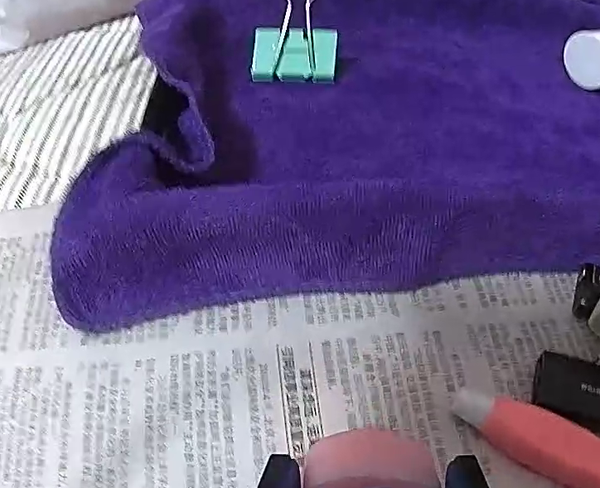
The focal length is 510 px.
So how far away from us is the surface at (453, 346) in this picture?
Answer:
15.5 centimetres, roughly.
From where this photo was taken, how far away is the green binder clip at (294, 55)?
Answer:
Somewhere near 24.7 centimetres.
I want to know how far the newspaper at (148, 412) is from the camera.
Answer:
I'd estimate 14.1 centimetres.
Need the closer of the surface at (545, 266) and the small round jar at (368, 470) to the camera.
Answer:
Should be the small round jar at (368, 470).
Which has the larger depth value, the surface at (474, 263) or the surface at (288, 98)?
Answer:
The surface at (288, 98).
